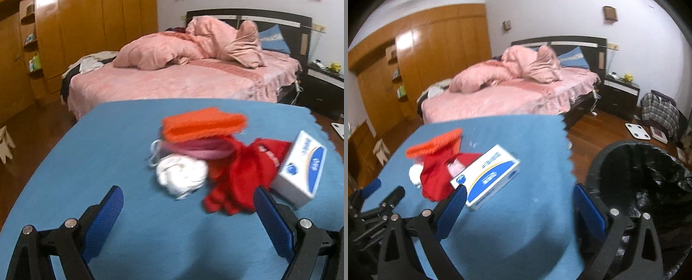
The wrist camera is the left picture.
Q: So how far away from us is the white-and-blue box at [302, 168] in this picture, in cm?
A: 16.6 cm
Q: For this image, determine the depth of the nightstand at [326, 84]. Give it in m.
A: 1.124 m
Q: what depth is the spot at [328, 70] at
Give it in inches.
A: 44.7 in
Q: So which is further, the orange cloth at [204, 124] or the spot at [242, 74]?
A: the spot at [242, 74]
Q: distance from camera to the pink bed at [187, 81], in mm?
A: 718 mm
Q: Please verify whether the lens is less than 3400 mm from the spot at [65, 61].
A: yes
